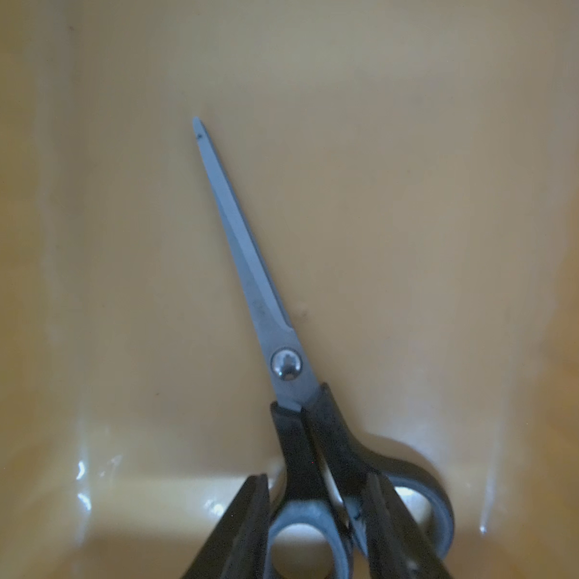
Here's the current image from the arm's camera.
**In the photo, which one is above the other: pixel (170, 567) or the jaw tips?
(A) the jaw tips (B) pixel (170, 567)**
(A)

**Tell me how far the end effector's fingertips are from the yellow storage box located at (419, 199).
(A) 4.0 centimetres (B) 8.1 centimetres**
(B)

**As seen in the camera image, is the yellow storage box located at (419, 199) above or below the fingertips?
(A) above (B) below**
(A)

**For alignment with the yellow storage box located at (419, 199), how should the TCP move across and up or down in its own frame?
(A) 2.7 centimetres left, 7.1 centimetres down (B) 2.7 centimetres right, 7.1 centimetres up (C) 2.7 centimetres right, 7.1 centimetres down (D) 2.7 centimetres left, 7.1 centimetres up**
(B)

